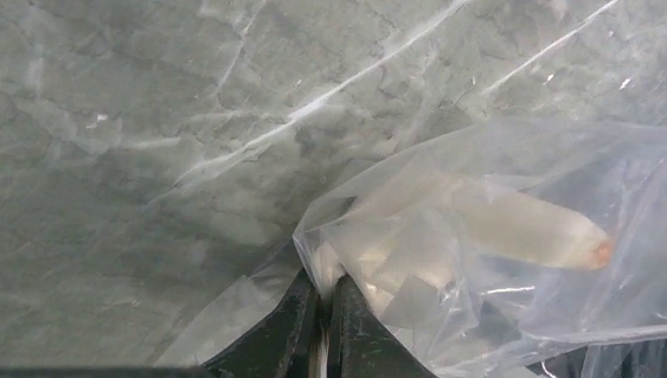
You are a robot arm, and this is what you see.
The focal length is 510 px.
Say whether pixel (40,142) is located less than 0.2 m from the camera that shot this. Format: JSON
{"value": true}
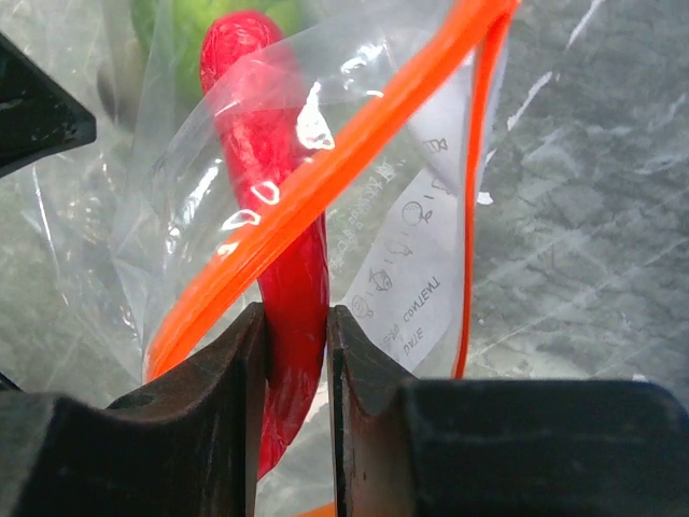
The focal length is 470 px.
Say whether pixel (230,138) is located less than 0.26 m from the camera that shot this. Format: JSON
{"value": true}
